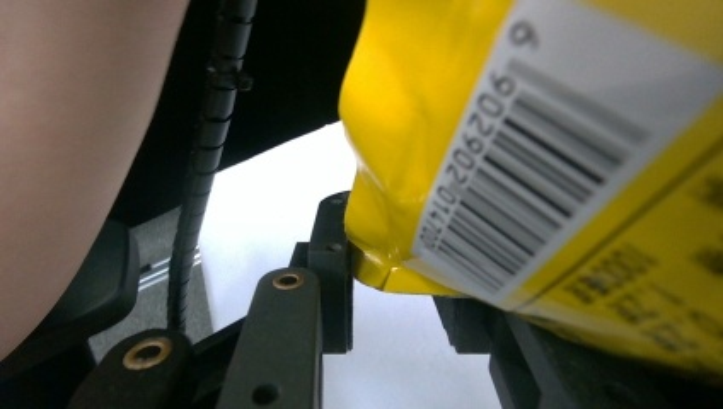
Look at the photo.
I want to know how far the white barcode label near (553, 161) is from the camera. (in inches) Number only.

1.7

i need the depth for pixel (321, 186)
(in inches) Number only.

12.2

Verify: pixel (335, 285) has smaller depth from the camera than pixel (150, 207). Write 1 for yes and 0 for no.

1

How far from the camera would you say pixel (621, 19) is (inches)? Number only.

1.6

